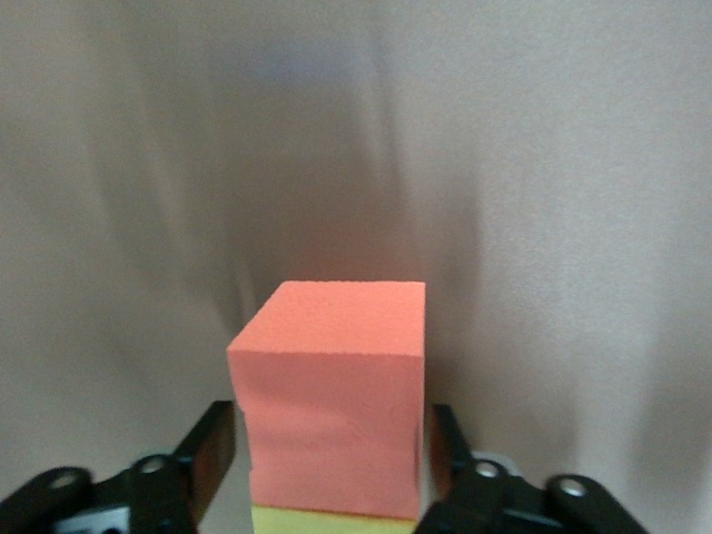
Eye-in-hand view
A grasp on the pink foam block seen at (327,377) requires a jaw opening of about 5.5 cm.
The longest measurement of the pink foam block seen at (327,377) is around 8.0 cm.
